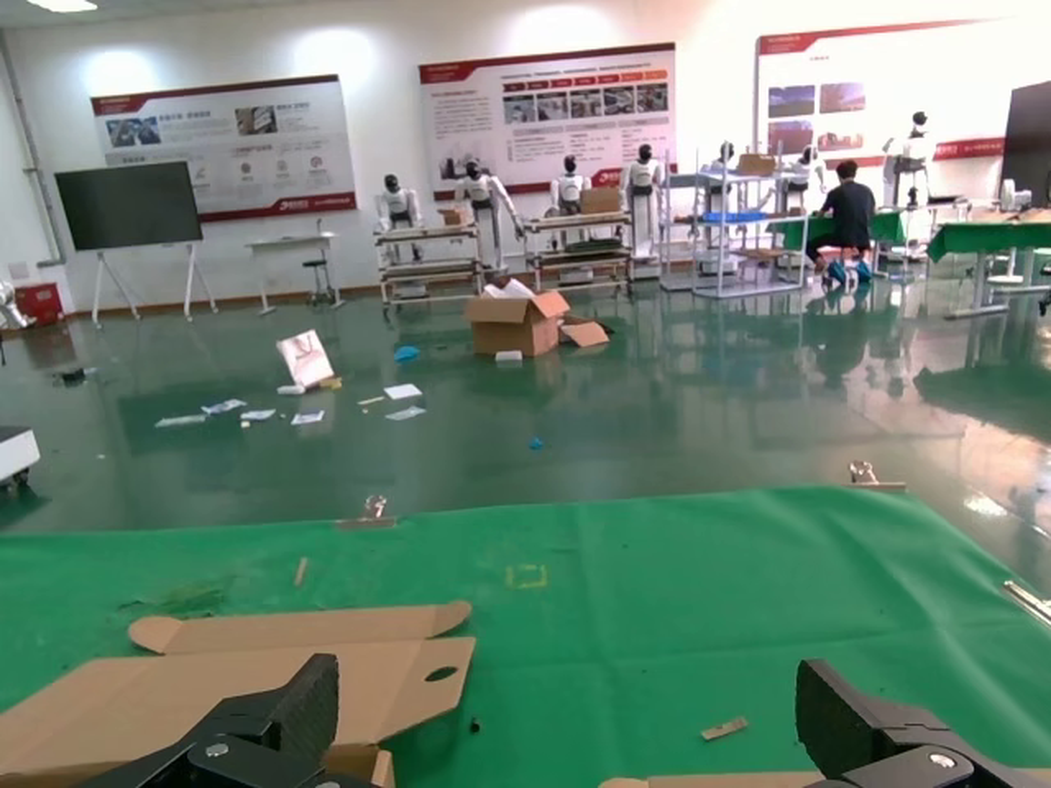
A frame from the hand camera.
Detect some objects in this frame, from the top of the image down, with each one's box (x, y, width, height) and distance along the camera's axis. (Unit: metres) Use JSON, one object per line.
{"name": "wall poster board", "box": [754, 20, 286, 146], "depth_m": 6.151}
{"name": "wall poster board", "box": [419, 43, 256, 156], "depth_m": 6.365}
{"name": "wall poster board", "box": [92, 76, 264, 146], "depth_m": 6.220}
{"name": "white humanoid robot", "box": [883, 112, 51, 96], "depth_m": 6.038}
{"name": "white humanoid robot", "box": [621, 144, 42, 117], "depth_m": 6.423}
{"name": "white humanoid robot", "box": [548, 154, 45, 130], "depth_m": 6.456}
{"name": "white humanoid robot", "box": [455, 161, 69, 110], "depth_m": 6.468}
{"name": "black display screen", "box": [56, 163, 146, 88], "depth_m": 6.113}
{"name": "white humanoid robot", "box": [376, 174, 48, 90], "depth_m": 6.481}
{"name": "red box", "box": [15, 284, 51, 43], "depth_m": 5.984}
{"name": "open brown cardboard box", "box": [465, 291, 105, 65], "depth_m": 4.056}
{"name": "open brown cardboard box", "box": [0, 602, 475, 186], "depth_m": 0.440}

